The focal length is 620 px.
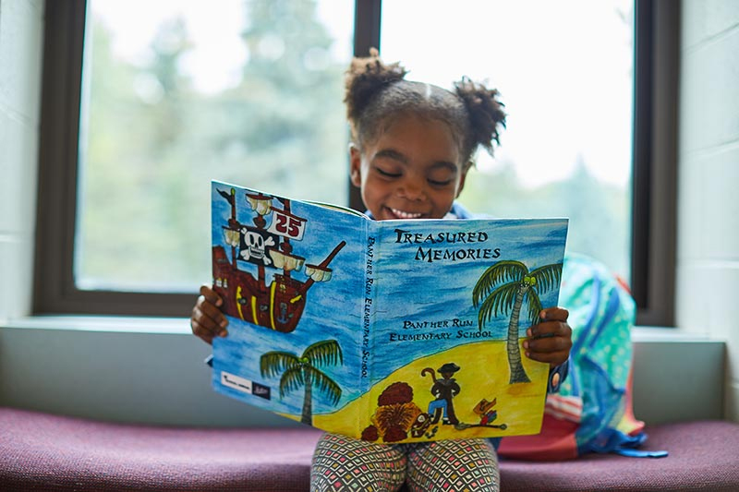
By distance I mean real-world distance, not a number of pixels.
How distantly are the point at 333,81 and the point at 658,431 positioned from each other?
402cm

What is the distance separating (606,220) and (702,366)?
190 cm

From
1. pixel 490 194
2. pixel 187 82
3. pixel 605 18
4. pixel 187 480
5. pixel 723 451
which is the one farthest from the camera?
pixel 187 82

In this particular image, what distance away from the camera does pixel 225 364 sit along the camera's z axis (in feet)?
3.43

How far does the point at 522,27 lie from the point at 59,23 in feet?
4.86

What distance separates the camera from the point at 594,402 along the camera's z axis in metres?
1.31

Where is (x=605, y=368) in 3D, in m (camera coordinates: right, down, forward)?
(0.51, 0.26, 1.33)

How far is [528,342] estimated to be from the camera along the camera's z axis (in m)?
0.95

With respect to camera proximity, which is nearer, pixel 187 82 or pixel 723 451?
pixel 723 451

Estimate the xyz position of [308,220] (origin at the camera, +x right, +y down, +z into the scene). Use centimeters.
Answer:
(-9, -4, 91)

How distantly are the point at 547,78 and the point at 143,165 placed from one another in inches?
165

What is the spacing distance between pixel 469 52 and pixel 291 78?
332 centimetres

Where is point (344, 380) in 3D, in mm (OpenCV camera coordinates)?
(-37, 198, 905)

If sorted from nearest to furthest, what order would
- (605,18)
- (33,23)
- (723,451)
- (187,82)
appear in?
1. (723,451)
2. (33,23)
3. (605,18)
4. (187,82)

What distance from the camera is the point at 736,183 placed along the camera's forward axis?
4.61 feet

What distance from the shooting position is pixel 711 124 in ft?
4.97

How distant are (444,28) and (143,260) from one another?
4.18 m

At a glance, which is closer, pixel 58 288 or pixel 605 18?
pixel 58 288

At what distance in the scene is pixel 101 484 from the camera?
0.99m

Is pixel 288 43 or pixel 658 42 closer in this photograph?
pixel 658 42

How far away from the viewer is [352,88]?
4.20 feet

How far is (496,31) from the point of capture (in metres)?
2.08

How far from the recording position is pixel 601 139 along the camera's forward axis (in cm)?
212
